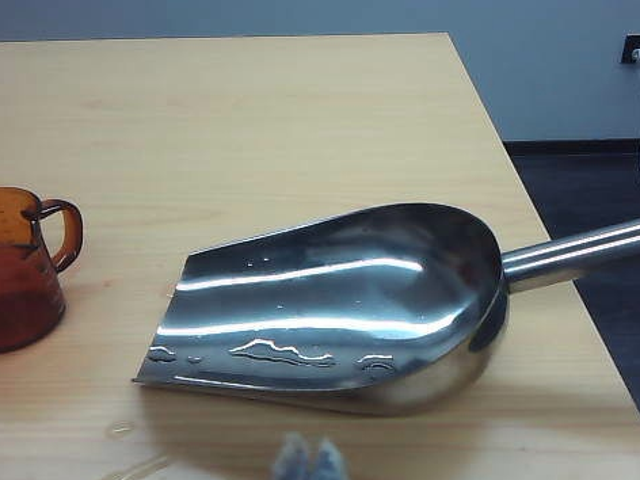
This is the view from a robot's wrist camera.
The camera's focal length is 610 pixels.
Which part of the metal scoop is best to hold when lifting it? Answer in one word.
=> Handle
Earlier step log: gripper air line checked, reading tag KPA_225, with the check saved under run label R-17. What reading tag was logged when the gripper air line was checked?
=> The reading tag logged was KPA_225.
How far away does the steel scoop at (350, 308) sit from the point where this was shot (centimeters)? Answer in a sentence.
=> It's roughly 29.9 cm from the lens.
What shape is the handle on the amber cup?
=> A curved loop
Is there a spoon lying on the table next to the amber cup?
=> No, there is no spoon next to the amber cup.
